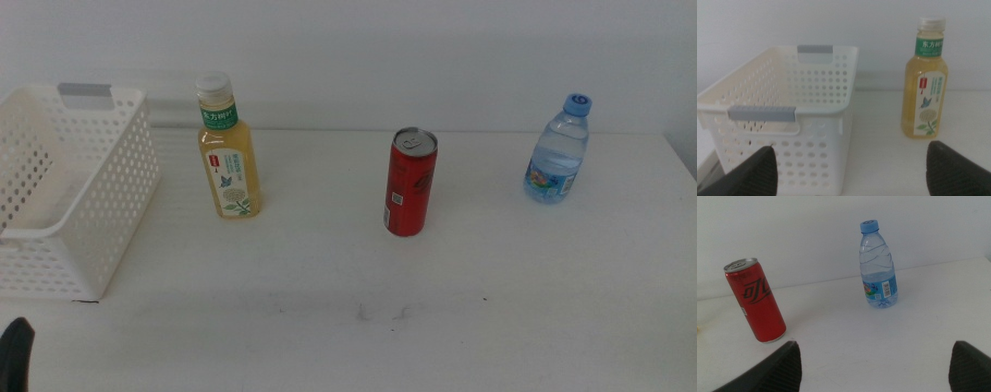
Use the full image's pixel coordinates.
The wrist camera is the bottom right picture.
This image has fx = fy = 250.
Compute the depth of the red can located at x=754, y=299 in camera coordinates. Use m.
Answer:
About 0.410 meters from the camera.
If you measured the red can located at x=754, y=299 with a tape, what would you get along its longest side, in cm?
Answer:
Probably 15.5 centimeters.
